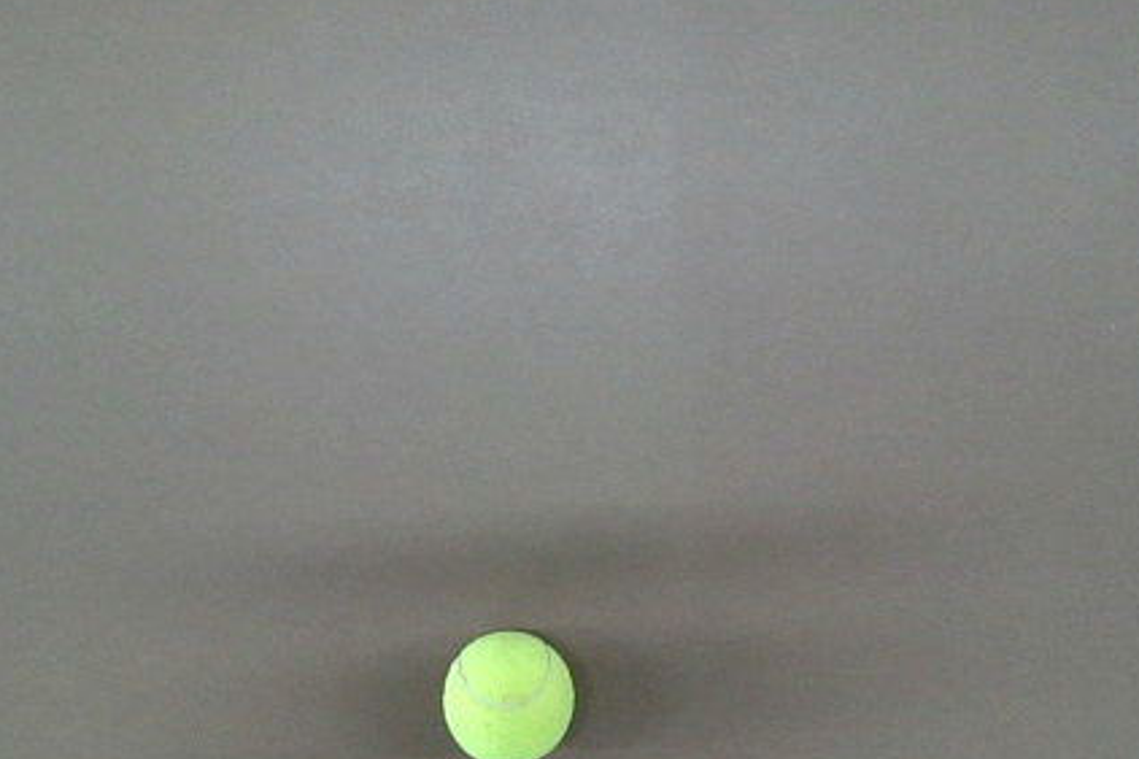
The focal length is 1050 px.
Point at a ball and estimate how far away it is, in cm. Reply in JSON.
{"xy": [508, 703], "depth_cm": 49.5}
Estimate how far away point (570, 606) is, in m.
0.552
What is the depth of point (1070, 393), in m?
0.536
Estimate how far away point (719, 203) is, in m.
0.527
